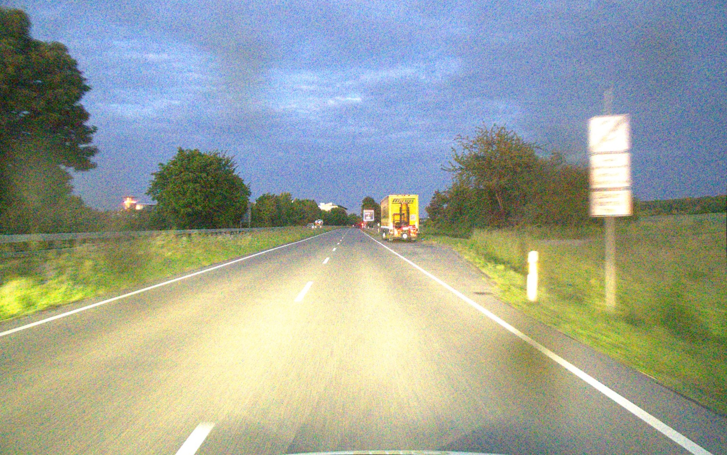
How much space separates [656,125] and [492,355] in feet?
18.5

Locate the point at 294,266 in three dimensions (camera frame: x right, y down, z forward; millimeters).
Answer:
(-2792, 1491, 22603)

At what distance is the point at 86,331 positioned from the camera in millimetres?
8603

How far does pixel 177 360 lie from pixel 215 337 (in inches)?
54.7

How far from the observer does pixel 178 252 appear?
21414mm

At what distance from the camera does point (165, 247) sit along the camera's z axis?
21.7 m

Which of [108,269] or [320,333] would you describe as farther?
[108,269]

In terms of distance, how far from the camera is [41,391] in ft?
18.4

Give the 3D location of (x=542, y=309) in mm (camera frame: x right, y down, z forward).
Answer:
(3166, 1491, 11197)

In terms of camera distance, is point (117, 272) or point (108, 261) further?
point (108, 261)

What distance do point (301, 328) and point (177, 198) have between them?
232 ft

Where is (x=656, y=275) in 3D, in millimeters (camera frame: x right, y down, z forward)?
(5274, 912, 11252)

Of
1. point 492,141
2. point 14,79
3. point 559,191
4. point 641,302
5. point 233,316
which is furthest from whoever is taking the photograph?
point 492,141

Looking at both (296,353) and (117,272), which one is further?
(117,272)

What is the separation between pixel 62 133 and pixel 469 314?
30.7 metres

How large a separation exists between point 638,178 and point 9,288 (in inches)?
443

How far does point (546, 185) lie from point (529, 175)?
16.9ft

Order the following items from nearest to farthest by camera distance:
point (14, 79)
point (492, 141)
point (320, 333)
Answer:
point (320, 333) → point (14, 79) → point (492, 141)

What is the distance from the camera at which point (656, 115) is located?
10.5 meters

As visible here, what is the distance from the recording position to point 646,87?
10.6 metres

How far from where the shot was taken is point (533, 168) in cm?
5449

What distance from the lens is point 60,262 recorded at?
1355 centimetres

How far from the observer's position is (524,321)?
32.4 ft
